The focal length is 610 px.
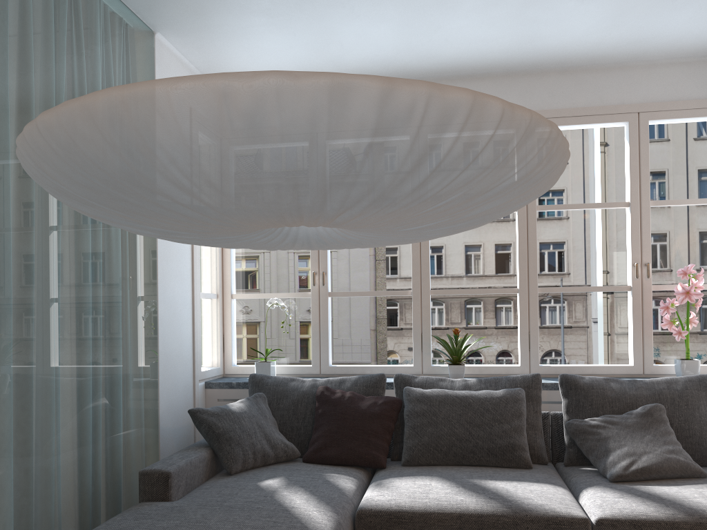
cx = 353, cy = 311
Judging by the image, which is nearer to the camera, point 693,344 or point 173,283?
point 173,283

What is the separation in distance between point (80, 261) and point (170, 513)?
1133mm

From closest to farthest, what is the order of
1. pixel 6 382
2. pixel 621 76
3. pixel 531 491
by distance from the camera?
pixel 6 382 → pixel 531 491 → pixel 621 76

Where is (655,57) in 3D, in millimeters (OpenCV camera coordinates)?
(1865, -1565, 3770)

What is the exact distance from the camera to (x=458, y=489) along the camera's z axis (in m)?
2.73

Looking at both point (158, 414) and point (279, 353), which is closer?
point (158, 414)

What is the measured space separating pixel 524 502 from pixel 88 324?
203 cm

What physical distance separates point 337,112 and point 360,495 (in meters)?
2.16

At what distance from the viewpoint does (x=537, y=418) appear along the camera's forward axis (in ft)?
10.8

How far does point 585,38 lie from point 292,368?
2708 mm

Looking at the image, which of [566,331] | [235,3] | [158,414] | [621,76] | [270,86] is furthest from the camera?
[566,331]

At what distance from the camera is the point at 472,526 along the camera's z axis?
2.48 m

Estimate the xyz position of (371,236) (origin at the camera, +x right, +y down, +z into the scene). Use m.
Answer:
(0.05, -0.22, 1.80)

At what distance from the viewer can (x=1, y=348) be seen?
2170 mm

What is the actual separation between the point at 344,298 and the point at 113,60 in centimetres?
5852

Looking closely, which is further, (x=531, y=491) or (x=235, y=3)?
(x=235, y=3)

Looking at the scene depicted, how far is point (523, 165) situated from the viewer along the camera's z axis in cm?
136

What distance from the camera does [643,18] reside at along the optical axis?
3263 millimetres

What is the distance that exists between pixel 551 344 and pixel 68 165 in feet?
185

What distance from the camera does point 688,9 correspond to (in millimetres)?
3173

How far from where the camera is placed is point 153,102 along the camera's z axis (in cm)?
109

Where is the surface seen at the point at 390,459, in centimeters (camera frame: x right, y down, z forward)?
(21, 83, 339)

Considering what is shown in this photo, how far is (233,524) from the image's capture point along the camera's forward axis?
2292 millimetres
